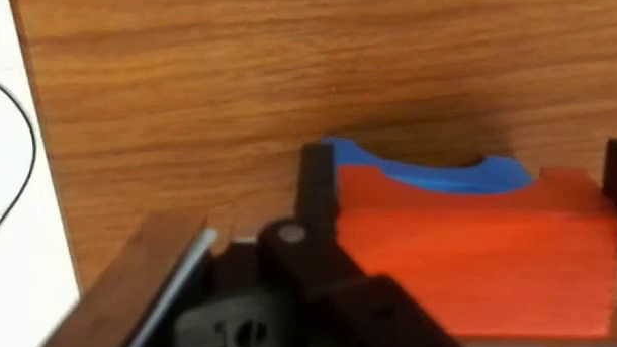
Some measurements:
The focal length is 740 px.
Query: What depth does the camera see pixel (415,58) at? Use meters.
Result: 0.215
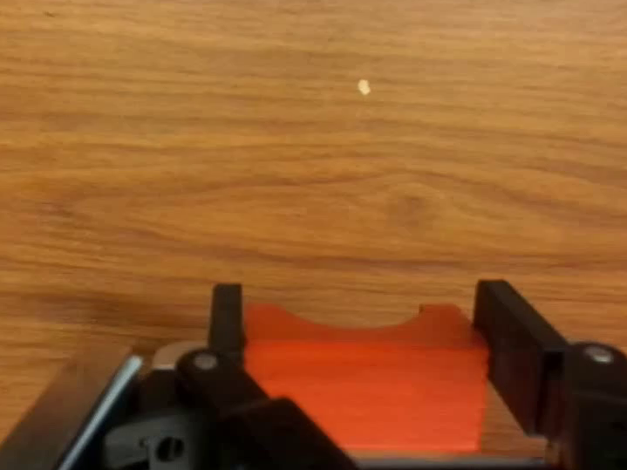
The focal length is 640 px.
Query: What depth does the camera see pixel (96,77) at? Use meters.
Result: 0.233
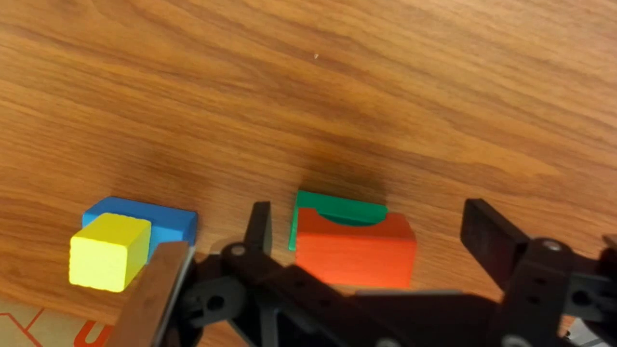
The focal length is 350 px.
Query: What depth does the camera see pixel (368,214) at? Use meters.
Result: 0.217
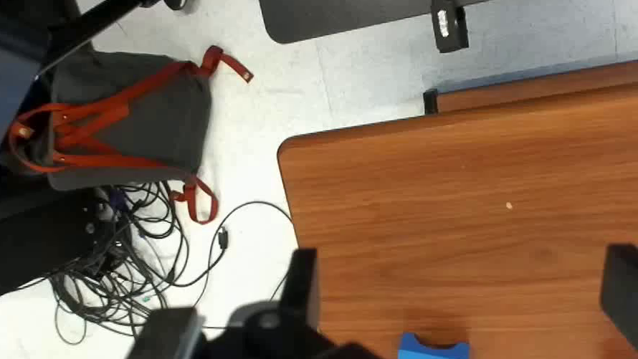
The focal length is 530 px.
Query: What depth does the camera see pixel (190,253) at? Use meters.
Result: 1.496
